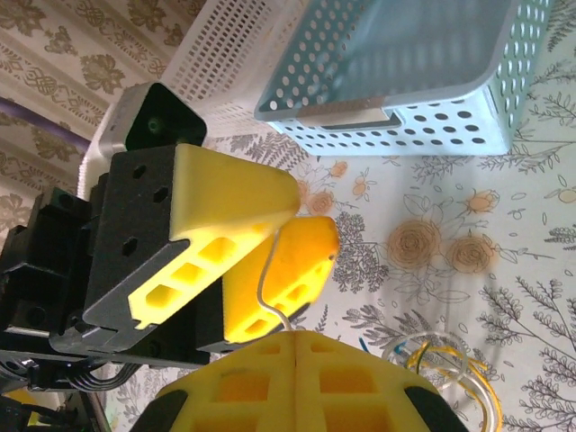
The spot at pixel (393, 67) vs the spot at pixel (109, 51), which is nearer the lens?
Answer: the spot at pixel (393, 67)
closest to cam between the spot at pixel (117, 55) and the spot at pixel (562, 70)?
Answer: the spot at pixel (562, 70)
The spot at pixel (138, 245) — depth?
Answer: about 96 mm
